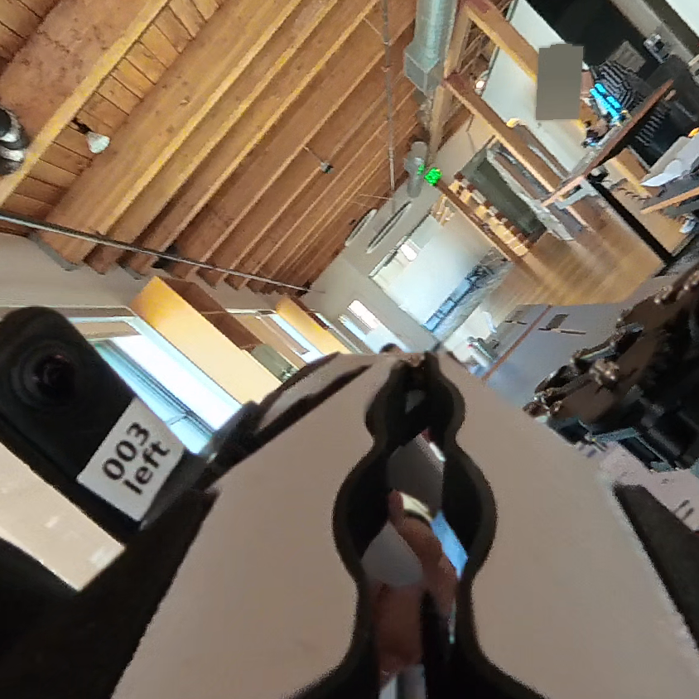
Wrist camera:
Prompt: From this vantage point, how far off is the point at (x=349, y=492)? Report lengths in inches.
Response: ~3.7in

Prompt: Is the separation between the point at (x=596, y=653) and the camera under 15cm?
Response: yes

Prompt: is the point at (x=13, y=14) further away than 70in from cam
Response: yes

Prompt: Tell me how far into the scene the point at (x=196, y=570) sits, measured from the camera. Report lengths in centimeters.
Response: ~8.2cm

